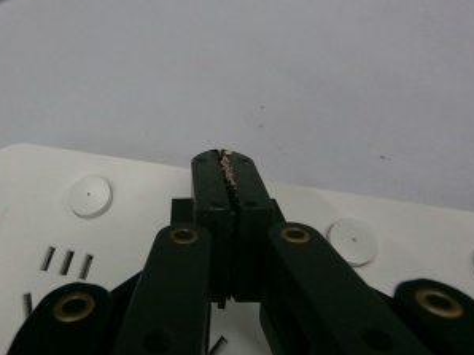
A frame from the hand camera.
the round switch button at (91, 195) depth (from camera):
4.5 in
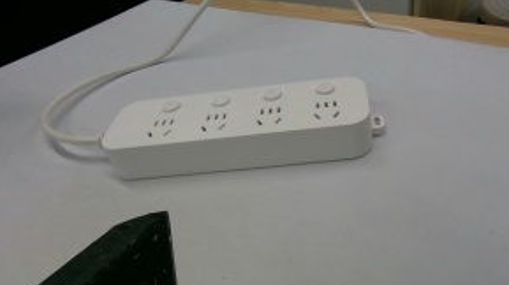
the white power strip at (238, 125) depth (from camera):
11.0 in
